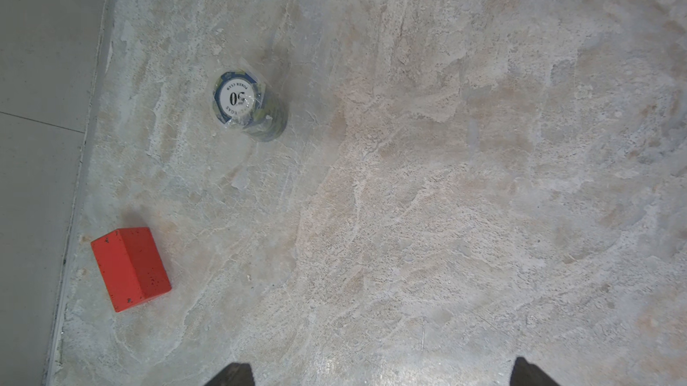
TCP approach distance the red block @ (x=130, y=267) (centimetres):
12.6
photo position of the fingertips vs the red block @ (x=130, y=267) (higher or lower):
lower
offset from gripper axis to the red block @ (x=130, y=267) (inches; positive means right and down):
(-7.8, 2.3)
